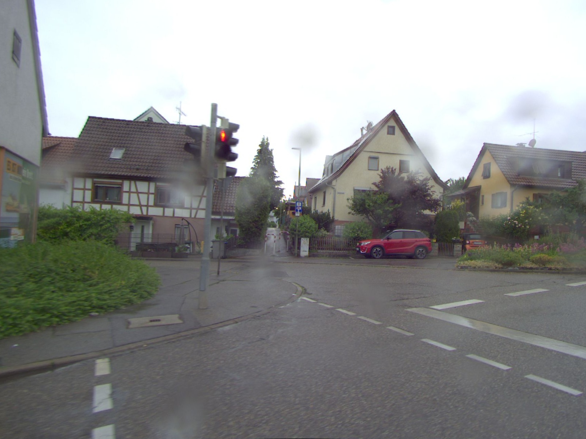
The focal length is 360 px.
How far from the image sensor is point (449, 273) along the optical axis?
12.1 m

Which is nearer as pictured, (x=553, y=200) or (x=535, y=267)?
(x=535, y=267)

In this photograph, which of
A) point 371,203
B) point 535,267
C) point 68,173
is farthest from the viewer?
point 68,173

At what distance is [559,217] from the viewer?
81.6ft

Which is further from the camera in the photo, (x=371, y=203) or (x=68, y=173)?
(x=68, y=173)

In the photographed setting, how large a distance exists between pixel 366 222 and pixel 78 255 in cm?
1697

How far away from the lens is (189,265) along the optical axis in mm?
13364

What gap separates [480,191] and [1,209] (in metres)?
30.9

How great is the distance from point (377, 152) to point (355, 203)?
15.0 feet

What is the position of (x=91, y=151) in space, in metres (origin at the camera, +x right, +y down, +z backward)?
(-13.56, -4.41, -24.64)

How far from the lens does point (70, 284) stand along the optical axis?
6.13 m

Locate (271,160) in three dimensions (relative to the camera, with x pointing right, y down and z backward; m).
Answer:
(-1.82, -4.78, -30.19)

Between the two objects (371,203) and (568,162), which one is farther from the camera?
(568,162)

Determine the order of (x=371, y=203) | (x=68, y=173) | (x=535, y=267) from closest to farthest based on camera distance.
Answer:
(x=535, y=267) < (x=371, y=203) < (x=68, y=173)

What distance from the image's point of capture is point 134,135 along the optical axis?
2605 cm

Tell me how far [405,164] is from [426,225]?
4.53 m

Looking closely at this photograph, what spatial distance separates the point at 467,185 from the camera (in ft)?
102

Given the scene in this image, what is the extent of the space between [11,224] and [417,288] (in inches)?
446

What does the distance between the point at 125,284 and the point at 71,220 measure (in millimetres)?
16666

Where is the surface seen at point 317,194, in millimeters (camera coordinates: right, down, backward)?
(2086, -2067, -30524)

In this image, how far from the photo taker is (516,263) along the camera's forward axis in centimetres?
1301

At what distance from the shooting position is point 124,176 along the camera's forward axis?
23949 millimetres

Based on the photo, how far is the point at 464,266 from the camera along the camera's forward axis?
45.4 feet
